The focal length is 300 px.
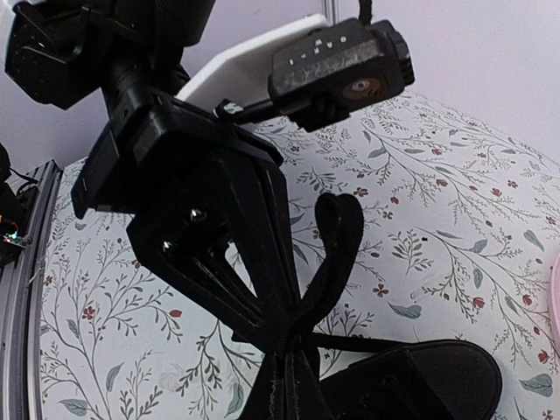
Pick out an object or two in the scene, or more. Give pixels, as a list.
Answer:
- thin black lace [340,231]

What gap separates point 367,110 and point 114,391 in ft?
1.736

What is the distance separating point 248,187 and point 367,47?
0.066 meters

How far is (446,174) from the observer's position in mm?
334

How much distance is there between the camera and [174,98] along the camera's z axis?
0.107 m

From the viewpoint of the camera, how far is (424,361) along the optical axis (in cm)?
14.3

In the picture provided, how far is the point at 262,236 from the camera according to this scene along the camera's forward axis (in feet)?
0.356

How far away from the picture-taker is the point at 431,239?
0.262 m

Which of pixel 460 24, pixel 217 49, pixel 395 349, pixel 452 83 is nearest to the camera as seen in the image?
pixel 395 349

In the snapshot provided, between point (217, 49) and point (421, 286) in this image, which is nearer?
point (421, 286)

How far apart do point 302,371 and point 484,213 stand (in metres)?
0.298

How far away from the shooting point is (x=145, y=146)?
0.297ft

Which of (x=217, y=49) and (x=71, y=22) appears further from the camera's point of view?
(x=217, y=49)

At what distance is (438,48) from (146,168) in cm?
57.3

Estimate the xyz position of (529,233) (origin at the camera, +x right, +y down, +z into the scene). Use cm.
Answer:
(27.0, 2.7, 24.5)

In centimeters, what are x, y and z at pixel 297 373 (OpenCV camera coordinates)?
(0.5, 4.6, 7.5)

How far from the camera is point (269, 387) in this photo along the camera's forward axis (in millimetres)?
69

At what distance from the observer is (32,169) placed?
1.662ft
